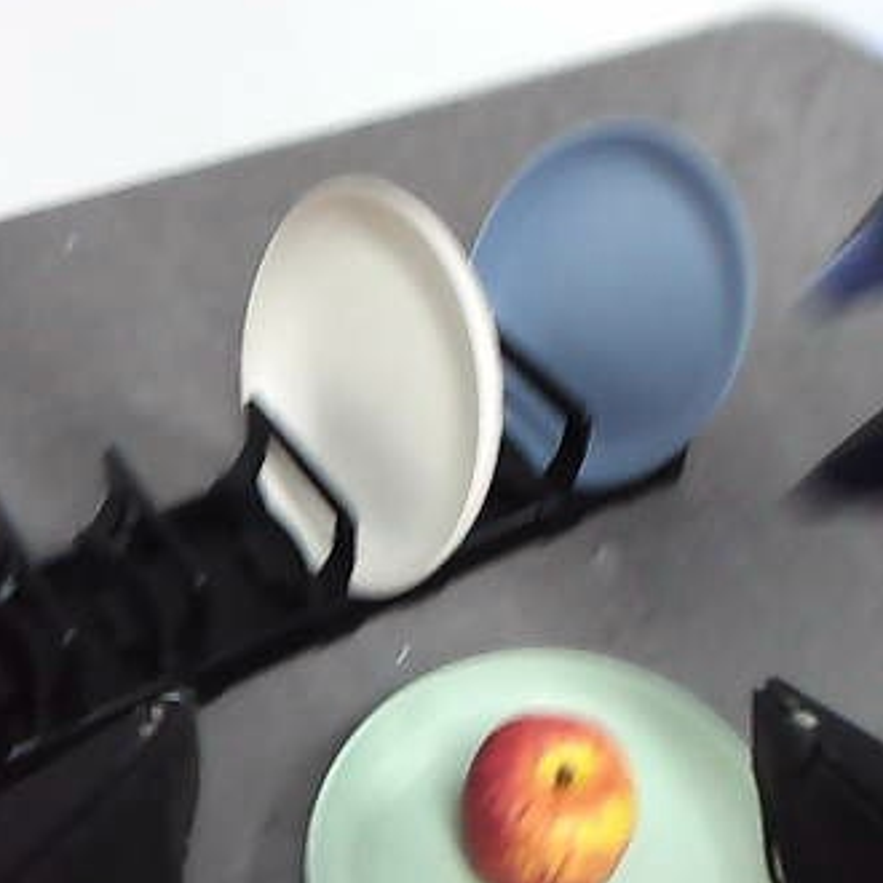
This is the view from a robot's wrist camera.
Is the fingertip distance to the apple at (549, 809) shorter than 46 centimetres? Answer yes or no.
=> yes
